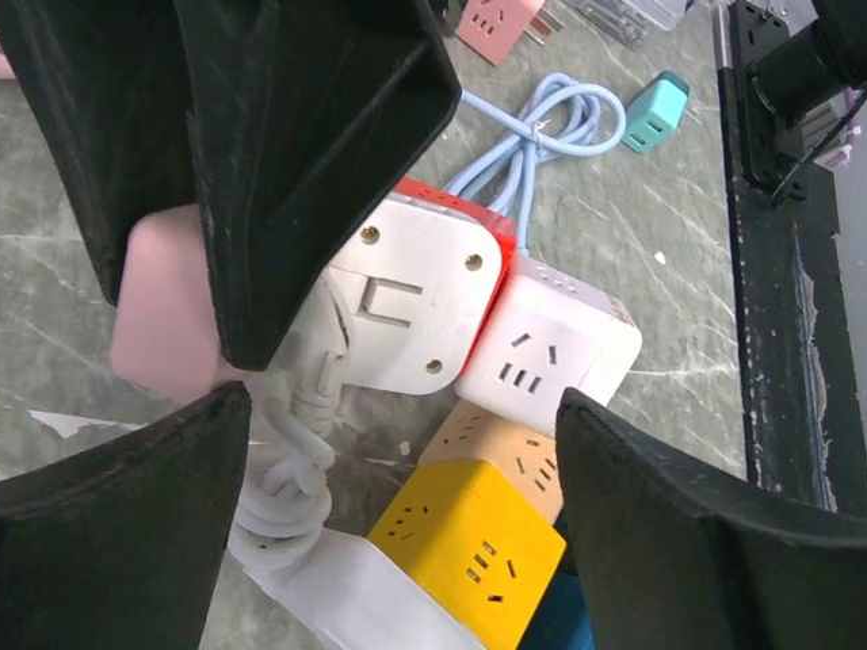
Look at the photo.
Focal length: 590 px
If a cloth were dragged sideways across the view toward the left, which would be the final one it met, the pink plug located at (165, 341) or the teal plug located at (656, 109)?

the pink plug

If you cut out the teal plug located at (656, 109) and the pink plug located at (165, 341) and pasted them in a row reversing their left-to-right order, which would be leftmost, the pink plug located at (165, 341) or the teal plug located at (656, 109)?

the teal plug

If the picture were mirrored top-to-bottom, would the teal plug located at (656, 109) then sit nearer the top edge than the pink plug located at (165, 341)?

no

